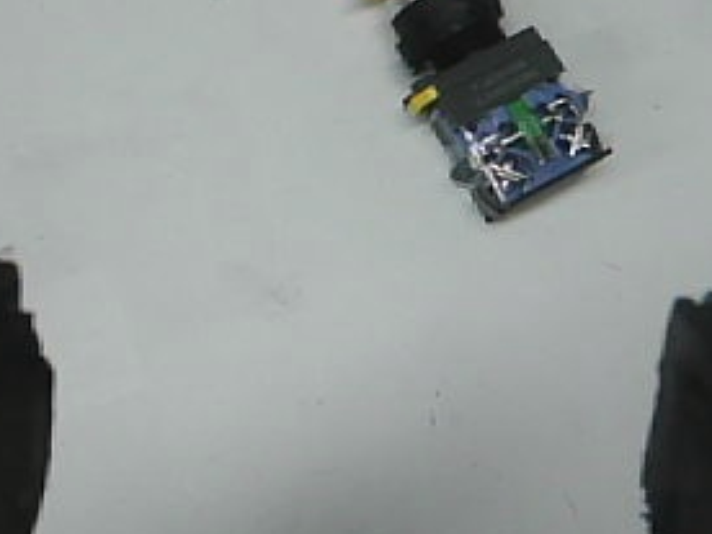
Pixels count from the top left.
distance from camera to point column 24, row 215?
33.3 centimeters

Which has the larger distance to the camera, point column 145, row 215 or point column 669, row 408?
point column 145, row 215

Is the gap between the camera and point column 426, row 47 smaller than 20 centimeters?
no

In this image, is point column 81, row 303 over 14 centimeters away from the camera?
yes

